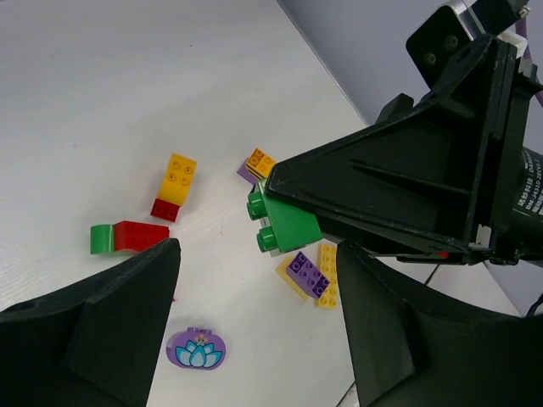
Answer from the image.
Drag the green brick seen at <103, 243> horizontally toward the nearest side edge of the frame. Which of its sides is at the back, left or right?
right
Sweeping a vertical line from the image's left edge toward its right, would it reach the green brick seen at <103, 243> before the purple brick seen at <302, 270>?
yes
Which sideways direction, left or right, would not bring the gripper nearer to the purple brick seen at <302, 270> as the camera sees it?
left
